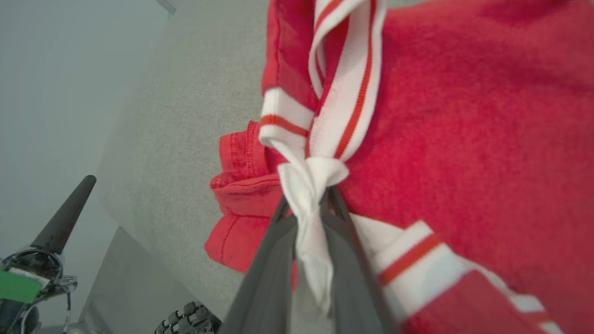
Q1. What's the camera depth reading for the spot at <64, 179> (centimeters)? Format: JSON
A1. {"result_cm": 76.0}

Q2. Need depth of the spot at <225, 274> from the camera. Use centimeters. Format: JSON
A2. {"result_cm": 21.2}

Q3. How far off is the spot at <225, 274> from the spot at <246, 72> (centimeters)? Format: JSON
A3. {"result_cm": 20.9}

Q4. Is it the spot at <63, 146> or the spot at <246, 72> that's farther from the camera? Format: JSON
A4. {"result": "spot at <63, 146>"}

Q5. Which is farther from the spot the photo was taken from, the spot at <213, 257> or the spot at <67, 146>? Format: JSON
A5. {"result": "spot at <67, 146>"}

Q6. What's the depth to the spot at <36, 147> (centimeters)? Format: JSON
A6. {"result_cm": 69.9}

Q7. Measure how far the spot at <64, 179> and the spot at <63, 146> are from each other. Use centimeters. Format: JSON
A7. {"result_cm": 10.7}

